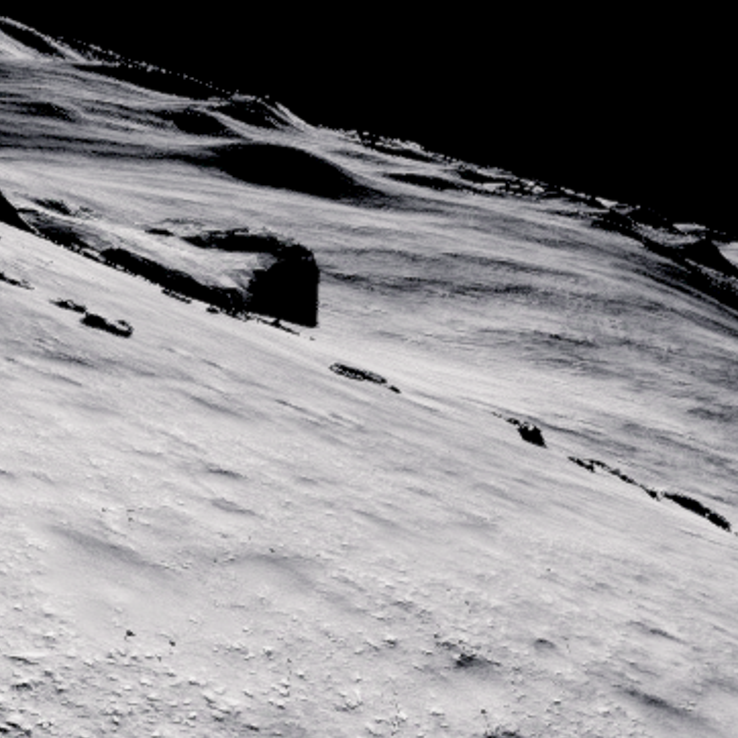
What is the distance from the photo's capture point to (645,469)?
25691 mm

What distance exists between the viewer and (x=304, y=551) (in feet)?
23.9

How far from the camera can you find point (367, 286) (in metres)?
69.2

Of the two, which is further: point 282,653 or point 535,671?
point 535,671

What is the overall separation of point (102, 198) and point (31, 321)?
71.2 meters

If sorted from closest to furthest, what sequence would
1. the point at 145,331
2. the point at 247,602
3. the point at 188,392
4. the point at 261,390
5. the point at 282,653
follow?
the point at 282,653 → the point at 247,602 → the point at 188,392 → the point at 261,390 → the point at 145,331

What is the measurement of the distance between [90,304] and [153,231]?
40.8 m

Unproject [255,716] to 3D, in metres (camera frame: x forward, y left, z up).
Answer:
(4.47, 0.78, -2.45)

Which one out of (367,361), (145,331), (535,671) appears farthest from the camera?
(367,361)

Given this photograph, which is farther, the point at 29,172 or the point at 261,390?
the point at 29,172

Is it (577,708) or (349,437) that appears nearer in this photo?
(577,708)

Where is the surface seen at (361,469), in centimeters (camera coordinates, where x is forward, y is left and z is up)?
(1113, 9, -177)

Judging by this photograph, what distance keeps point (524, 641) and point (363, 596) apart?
1971 mm

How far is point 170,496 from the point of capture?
7.42 m

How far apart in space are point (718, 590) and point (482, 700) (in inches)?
304

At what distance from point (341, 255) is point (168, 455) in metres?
73.9

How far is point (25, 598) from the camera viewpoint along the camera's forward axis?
4650 millimetres

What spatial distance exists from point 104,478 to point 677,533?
12.8 metres

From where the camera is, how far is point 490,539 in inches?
390

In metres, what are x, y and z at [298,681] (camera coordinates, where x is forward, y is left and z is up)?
(5.12, 0.56, -2.53)

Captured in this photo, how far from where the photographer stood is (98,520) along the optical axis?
6273mm

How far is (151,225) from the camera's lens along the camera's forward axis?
59.1 m

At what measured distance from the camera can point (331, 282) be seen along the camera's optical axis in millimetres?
67672
